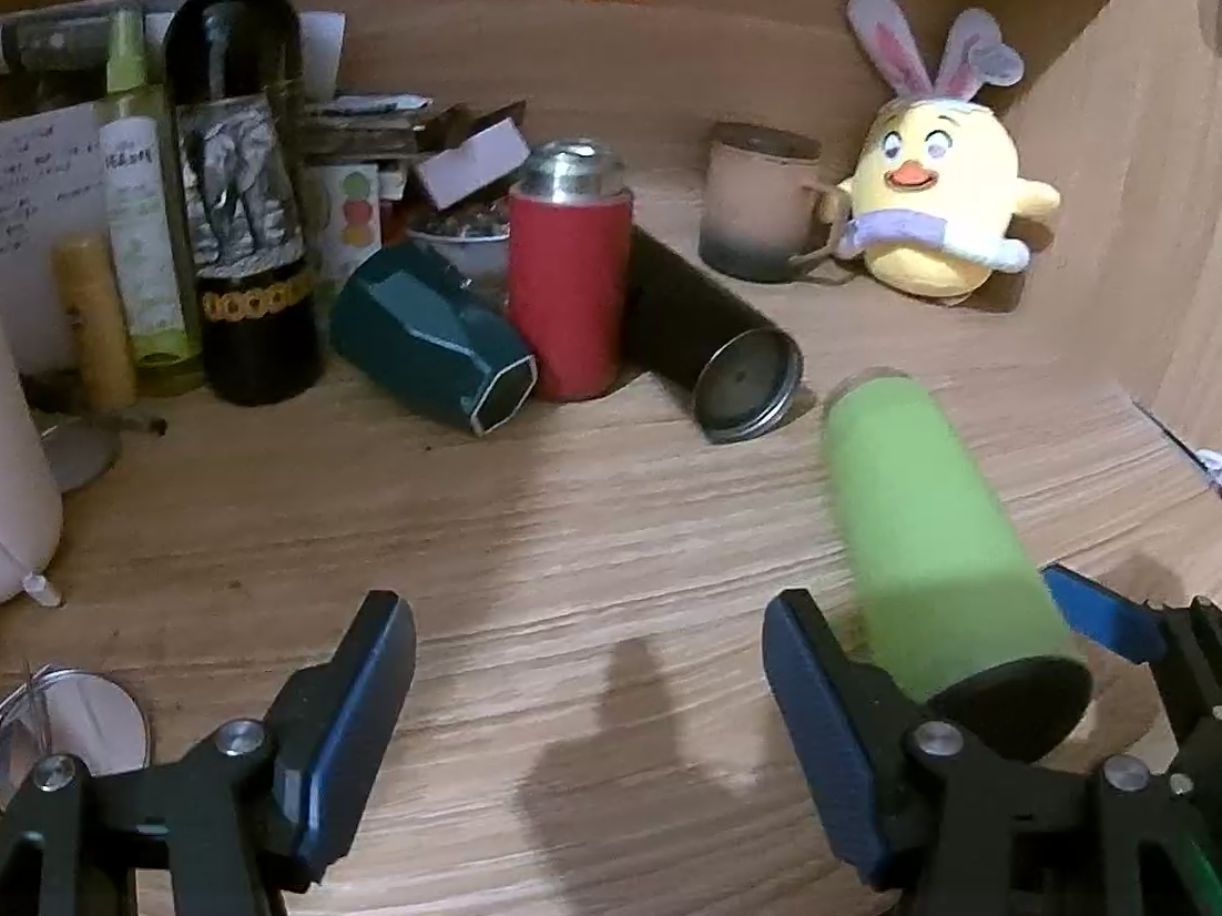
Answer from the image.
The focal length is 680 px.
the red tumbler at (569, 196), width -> About 2.2 inches across.
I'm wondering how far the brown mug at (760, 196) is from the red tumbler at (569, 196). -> About 9.5 inches.
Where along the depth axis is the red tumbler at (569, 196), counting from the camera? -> Its depth is about 11.8 inches.
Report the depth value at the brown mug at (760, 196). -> I'd estimate 19.1 inches.
